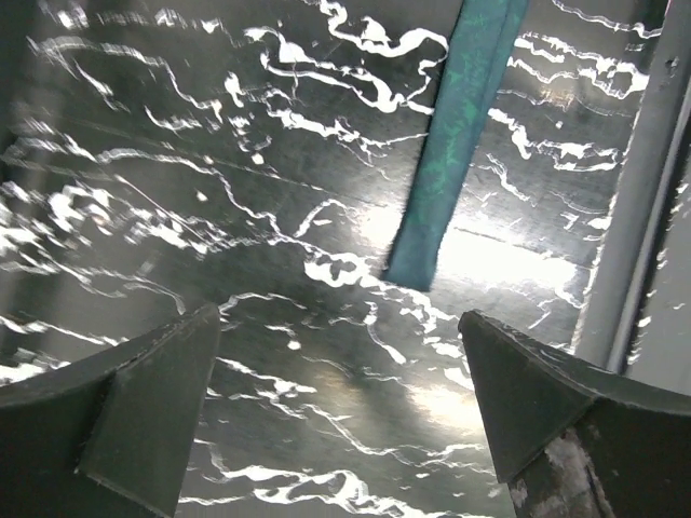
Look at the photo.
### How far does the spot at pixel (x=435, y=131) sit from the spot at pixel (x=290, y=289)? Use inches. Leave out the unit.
5.9

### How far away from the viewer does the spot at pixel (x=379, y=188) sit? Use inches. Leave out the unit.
11.9

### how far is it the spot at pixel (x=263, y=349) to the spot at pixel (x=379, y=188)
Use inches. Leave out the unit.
5.6

